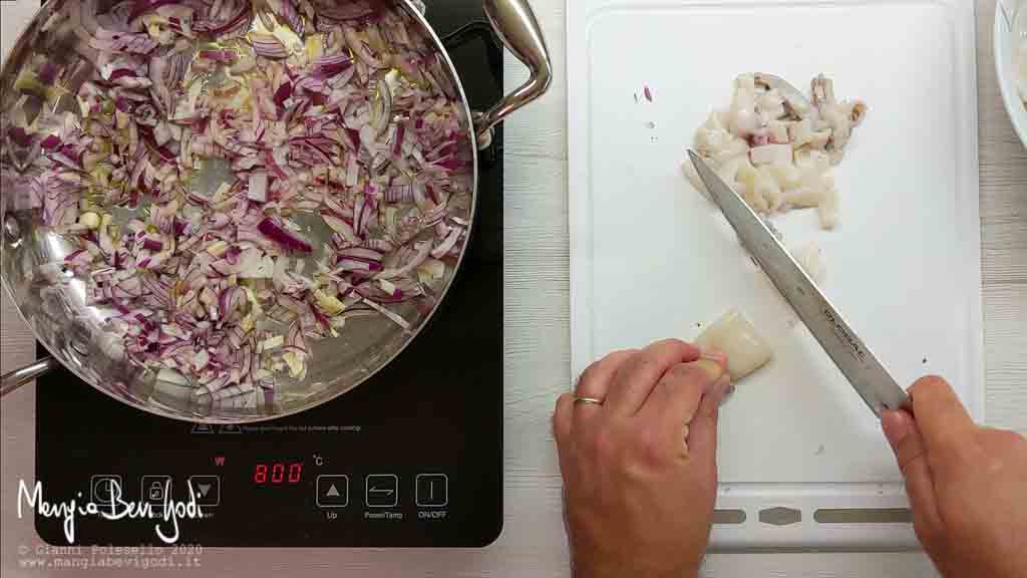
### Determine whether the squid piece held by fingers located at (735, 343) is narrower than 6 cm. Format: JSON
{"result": true}

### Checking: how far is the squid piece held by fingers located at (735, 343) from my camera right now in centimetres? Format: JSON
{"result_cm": 70}

